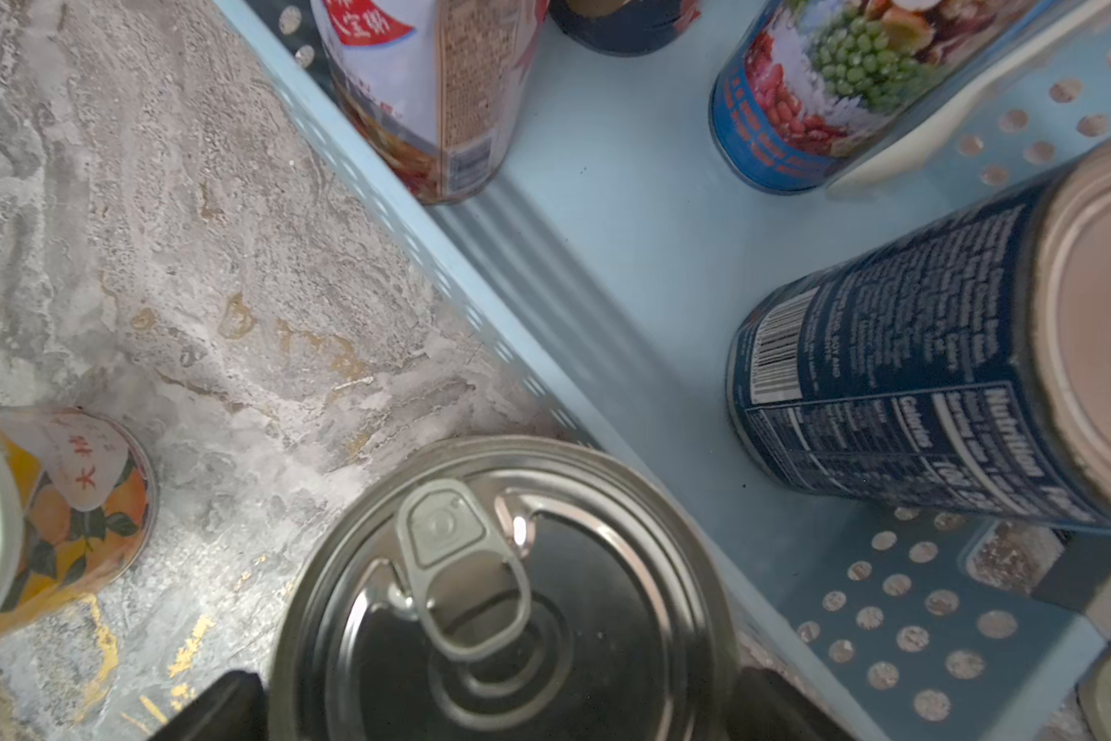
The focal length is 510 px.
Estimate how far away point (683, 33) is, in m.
0.22
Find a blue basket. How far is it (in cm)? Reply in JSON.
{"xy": [607, 261], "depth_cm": 21.4}
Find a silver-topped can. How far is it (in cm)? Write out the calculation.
Pixel: (505, 663)
Edges: (277, 650), (735, 655)
Apparent span = sqrt((735 - 277)^2 + (655 - 650)^2) = 458 px
Real span: about 8.3 cm
Distance from the camera = focal length * real span / apparent span = 510 * 8.3 / 458 = 9.2 cm
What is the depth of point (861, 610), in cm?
18.4
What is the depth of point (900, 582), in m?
0.18
